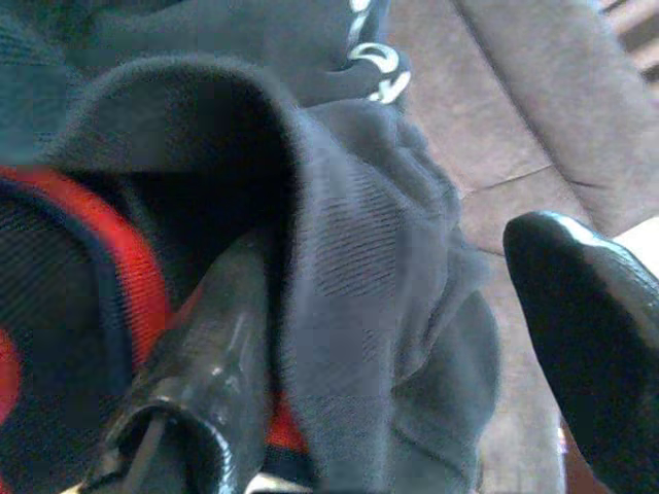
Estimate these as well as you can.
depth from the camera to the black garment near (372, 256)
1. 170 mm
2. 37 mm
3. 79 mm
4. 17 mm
3. 79 mm
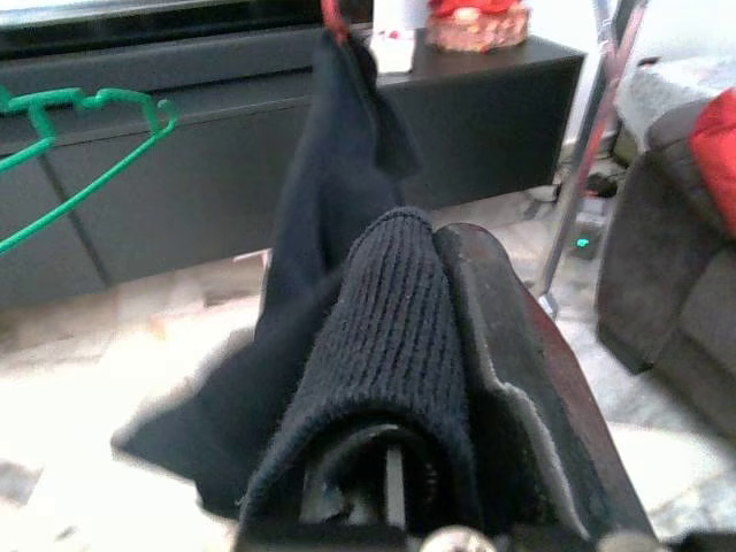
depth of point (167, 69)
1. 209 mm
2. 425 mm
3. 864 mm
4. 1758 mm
3. 864 mm
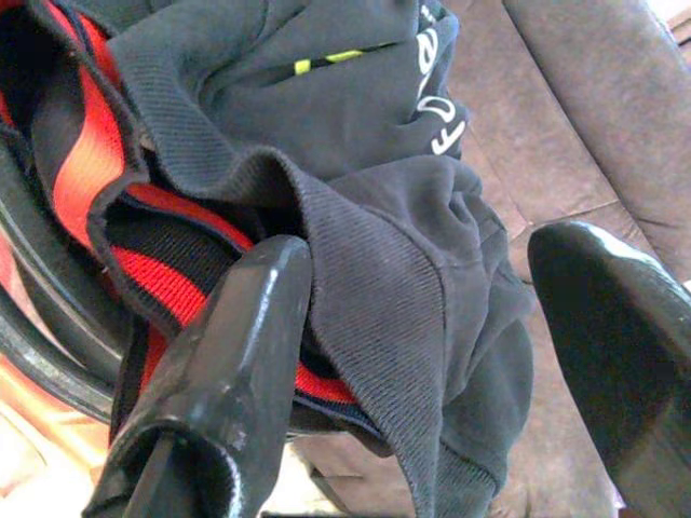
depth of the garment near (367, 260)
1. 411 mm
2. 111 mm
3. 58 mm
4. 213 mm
2. 111 mm
